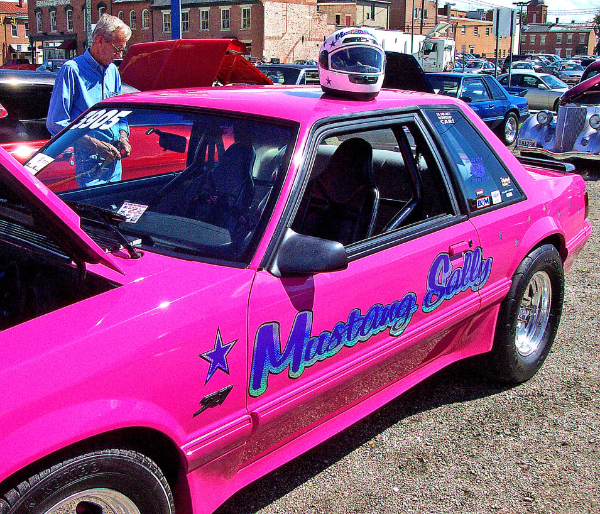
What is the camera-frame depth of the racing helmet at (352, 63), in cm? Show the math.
Edge pixels: (351, 27), (351, 98)
True size across the line of sight ≈ 31.2 cm
Size in pixels = 98 - 27 = 71 px
Focal length ≈ 630 px
Depth = focal length × true size / size in pixels = 630 × 31.2 / 71 = 276.8 cm
